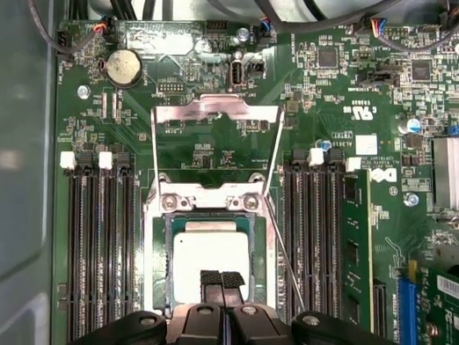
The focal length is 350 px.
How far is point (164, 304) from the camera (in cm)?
19.7
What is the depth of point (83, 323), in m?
0.195
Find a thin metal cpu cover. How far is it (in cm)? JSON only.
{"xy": [216, 107], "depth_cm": 15.7}
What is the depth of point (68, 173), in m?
0.189
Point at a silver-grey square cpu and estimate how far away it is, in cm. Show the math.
Location: (212, 251)
Edges: (172, 267), (249, 267)
Size in pixels = 249 - 172 = 77 px
Actual size ≈ 4.3 cm
Distance from the camera = focal length · actual size / size in pixels = 350 · 4.3 / 77 = 19.5 cm
